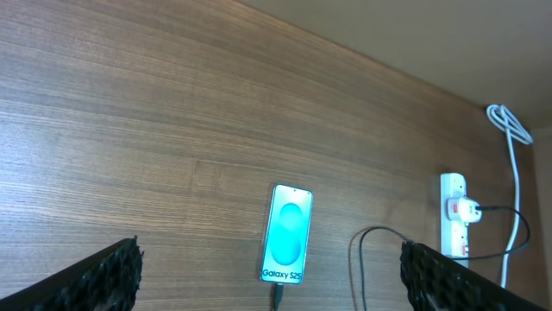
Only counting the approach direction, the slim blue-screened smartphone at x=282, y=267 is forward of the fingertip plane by 23.4 centimeters.
